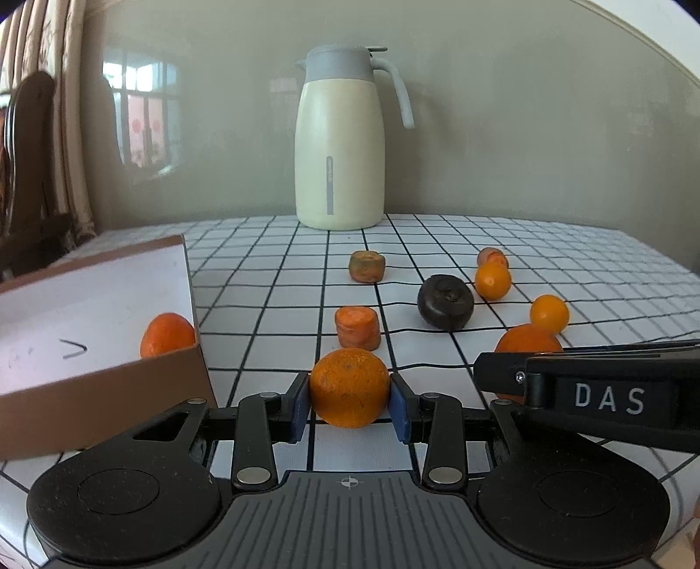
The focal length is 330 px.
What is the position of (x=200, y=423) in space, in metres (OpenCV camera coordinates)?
(-0.041, 0.033, 0.079)

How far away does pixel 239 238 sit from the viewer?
42.6cm

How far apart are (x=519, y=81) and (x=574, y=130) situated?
0.160 m

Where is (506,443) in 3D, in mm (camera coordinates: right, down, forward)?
(39, 35, 70)

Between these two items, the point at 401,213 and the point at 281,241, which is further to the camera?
the point at 401,213

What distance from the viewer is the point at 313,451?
14.1cm

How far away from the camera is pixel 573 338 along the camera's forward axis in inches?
8.44

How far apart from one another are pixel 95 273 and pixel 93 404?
0.689 ft

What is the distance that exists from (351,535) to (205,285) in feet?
0.964

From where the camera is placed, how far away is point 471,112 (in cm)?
48.7

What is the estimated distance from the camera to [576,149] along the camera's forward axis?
1.658ft

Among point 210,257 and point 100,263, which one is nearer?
point 100,263

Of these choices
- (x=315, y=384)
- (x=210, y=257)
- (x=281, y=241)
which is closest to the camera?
(x=315, y=384)

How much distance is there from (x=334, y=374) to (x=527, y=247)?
1.285 feet

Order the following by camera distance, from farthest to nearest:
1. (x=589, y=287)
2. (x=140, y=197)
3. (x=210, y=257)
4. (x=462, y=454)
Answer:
(x=140, y=197) > (x=210, y=257) > (x=589, y=287) > (x=462, y=454)

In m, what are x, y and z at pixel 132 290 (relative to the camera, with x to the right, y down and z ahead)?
(-0.220, -0.013, 0.278)

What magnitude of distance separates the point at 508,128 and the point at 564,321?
465 mm

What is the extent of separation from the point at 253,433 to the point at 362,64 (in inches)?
17.79

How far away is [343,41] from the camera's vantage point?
0.427 metres

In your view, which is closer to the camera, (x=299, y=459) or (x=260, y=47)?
(x=299, y=459)

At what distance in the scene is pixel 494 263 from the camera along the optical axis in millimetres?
266

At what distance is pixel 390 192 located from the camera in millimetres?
553

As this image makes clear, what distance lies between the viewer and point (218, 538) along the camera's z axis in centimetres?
4.1
